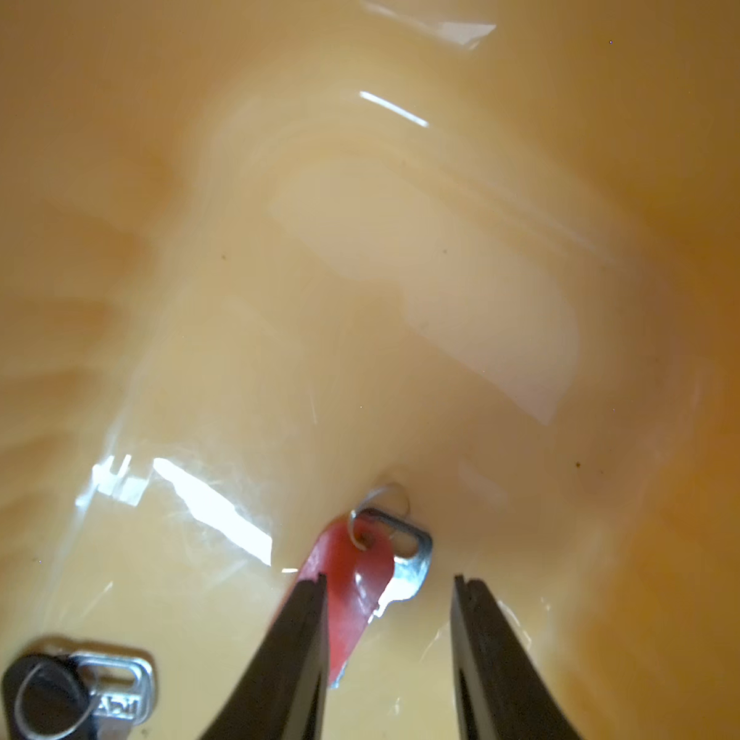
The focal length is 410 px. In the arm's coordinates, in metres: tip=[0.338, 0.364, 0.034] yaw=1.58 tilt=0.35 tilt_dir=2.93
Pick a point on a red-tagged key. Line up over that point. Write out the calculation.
Red-tagged key: at (359, 571)
Where the gripper would land: (397, 572)
Error right in the image ≈ -0.010 m
Error up in the image ≈ 0.002 m
Image right, in the arm's axes = (cos(yaw), sin(yaw)) = (cos(1.58), sin(1.58)) = (-0.009, 1.000)
Image up, in the arm's axes = (-sin(yaw), cos(yaw)) = (-1.000, -0.009)
Move = error right * image right + error up * image up = -0.010 * (-0.009, 1.000) + 0.002 * (-1.000, -0.009) = (-0.002, -0.010) m
Target = tip + move = (0.338, 0.364) + (-0.002, -0.010) = (0.336, 0.354) m
Length of the move = sqrt((-0.002)^2 + (-0.010)^2) = 0.010 m
Already lined up (within 0.02 m)? 0.010 < 0.02, so yes
